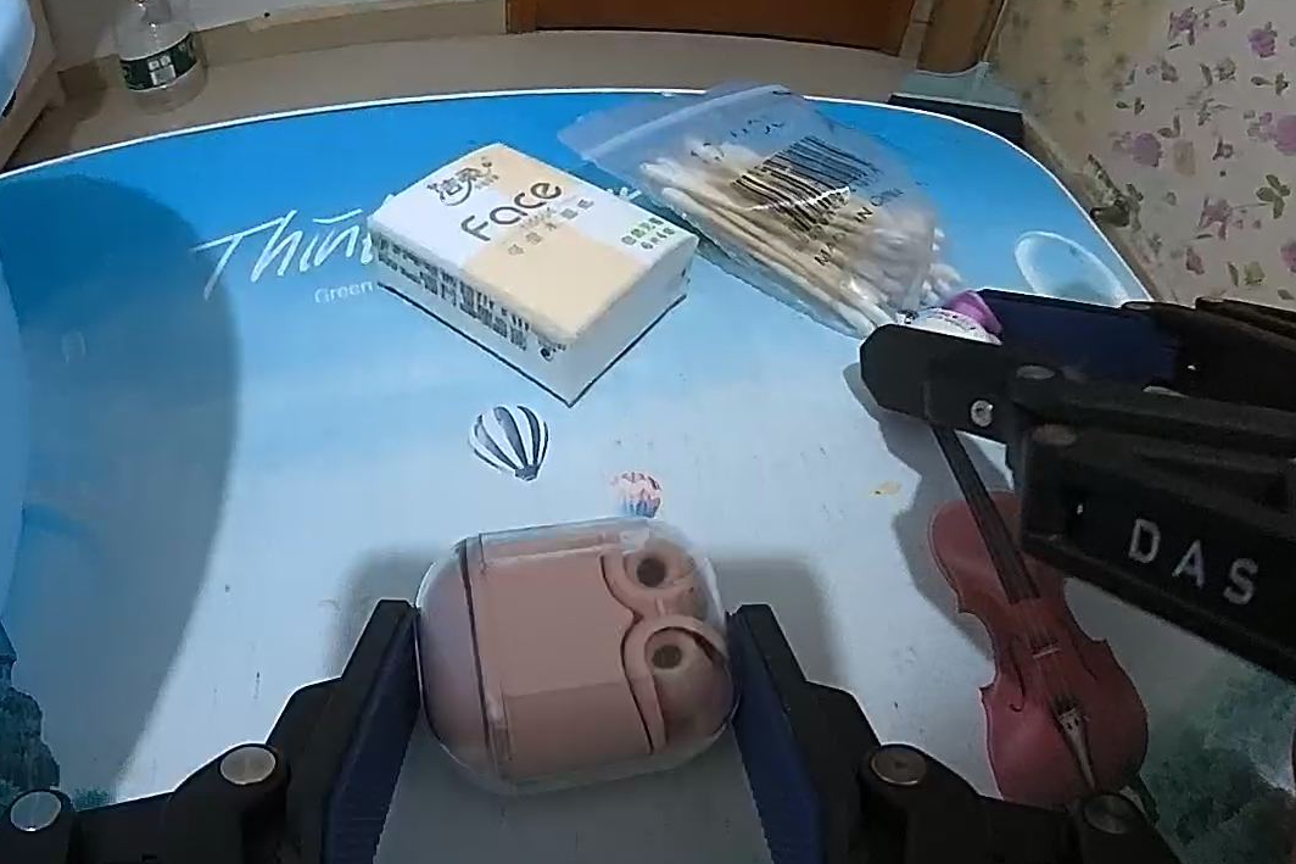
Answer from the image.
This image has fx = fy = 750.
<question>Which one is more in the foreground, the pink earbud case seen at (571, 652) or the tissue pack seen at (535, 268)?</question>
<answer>pink earbud case</answer>
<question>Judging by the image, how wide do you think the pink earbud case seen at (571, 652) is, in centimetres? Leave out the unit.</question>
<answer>4.4</answer>
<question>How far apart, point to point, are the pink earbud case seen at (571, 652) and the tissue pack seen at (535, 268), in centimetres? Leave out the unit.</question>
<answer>8.6</answer>
